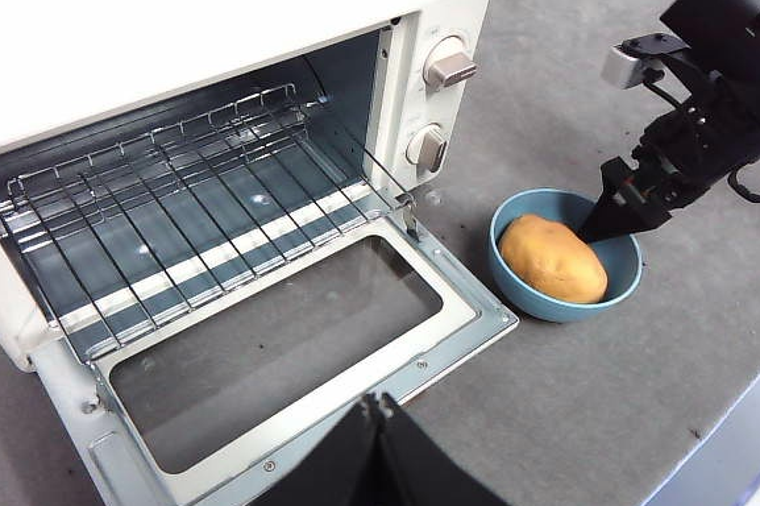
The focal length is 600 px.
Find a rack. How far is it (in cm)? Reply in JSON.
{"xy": [169, 228], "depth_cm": 47.6}
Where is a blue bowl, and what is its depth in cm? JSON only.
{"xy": [619, 254], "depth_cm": 48.7}
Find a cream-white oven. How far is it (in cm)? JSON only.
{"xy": [253, 305], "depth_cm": 47.8}
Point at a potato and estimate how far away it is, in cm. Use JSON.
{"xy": [545, 254], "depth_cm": 46.2}
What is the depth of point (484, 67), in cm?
70.5
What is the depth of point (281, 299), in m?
0.484
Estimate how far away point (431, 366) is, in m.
0.410
